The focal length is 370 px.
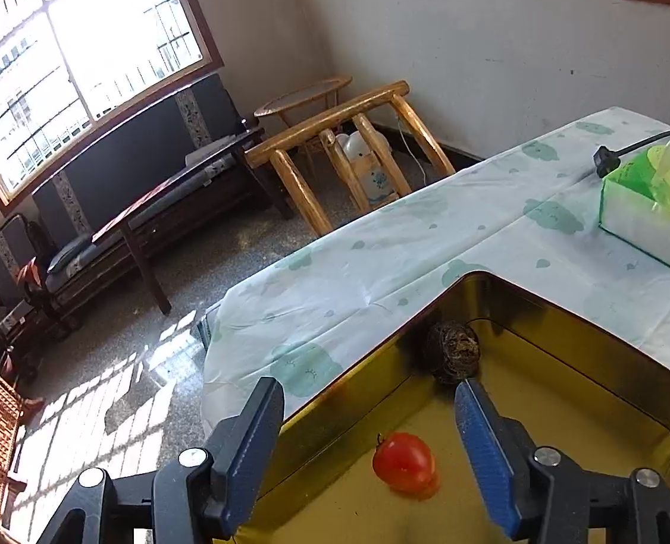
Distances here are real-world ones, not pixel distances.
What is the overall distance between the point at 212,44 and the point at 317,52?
76.6 cm

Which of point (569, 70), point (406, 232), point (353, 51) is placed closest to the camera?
point (406, 232)

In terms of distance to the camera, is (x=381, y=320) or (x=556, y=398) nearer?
(x=556, y=398)

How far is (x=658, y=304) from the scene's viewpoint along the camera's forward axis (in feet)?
0.635

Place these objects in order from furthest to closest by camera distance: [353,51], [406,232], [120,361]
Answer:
1. [353,51]
2. [120,361]
3. [406,232]

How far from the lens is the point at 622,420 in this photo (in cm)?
15.1

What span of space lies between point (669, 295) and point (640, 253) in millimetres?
53

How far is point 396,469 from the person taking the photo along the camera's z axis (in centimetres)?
16.8

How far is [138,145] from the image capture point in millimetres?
2035

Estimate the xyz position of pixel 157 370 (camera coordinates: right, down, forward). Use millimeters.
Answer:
(-734, 387, 1335)

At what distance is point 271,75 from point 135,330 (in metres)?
1.902

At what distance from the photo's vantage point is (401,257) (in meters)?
0.334

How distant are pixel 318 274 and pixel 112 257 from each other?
198.6cm

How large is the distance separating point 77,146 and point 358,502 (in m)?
2.867

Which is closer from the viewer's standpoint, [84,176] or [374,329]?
[374,329]

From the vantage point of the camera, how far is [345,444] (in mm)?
214

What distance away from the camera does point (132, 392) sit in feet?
4.203

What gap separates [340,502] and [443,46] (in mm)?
1554

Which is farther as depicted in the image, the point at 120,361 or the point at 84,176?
the point at 84,176

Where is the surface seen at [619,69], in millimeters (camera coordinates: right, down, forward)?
(723, -555, 630)

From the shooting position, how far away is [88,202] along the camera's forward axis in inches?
80.36

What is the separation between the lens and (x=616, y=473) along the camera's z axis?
132mm

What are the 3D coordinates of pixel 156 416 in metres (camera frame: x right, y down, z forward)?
(-0.660, 0.510, 1.145)
